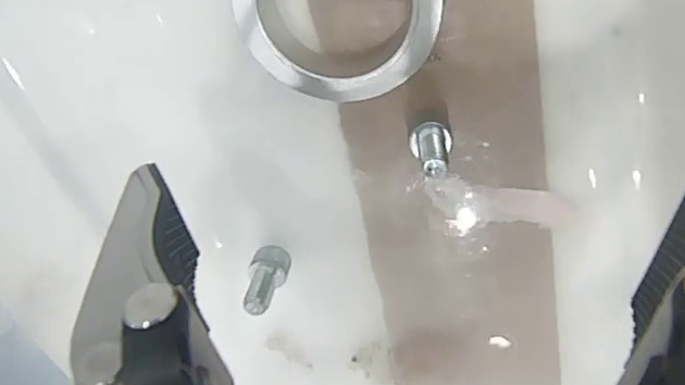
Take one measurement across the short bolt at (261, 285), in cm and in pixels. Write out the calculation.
Actual size ≈ 2.4 cm
Endpoints: (248, 312), (280, 247)
Size in the image = √((280 - 248)² + (312 - 247)²) = 72 px
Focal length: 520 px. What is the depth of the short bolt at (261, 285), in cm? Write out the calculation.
Depth = focal length · actual size / size in the image = 520 · 2.4 / 72 = 17.3 cm
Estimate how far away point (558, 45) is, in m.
0.15
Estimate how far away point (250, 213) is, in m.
0.17
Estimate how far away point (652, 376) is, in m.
0.07
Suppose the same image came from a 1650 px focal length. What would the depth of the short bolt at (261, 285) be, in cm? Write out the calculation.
Depth = focal length · actual size / size in the image = 1650 · 2.4 / 72 = 55.0 cm
